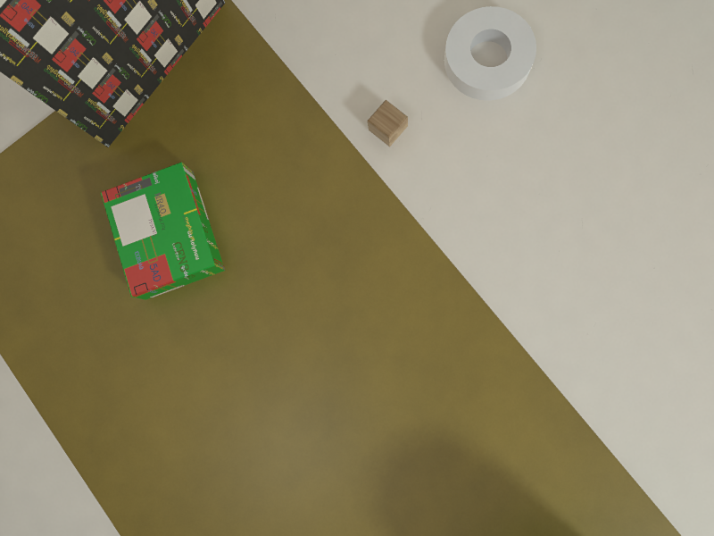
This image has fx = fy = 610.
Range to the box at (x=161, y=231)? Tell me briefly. From the lens, the box at (x=161, y=231) is about 46.8 cm away.
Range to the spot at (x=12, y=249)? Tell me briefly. From the lens, the spot at (x=12, y=249) is about 50.6 cm away.
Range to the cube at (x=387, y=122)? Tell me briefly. From the lens, the cube at (x=387, y=122) is about 47.4 cm away.
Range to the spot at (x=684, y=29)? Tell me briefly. From the lens, the spot at (x=684, y=29) is about 49.0 cm away.
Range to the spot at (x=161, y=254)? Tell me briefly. From the lens, the spot at (x=161, y=254) is about 46.6 cm away.
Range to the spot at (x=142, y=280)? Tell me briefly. From the lens, the spot at (x=142, y=280) is about 46.4 cm away.
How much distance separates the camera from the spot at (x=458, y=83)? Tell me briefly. Measured from the camera, the spot at (x=458, y=83) is 48.7 cm away.
